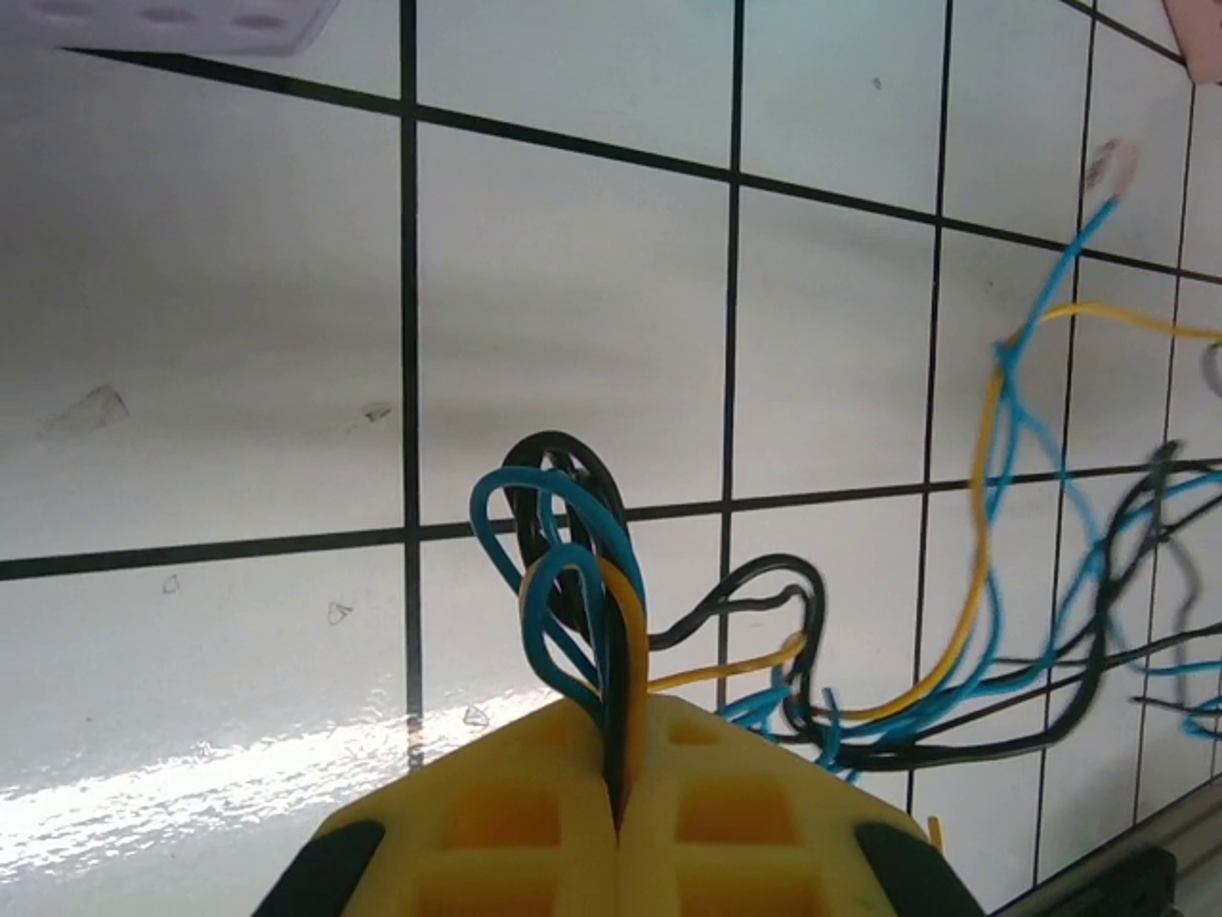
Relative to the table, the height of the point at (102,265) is 0 inches.
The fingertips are 4 inches off the table.
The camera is 7 inches above the table.
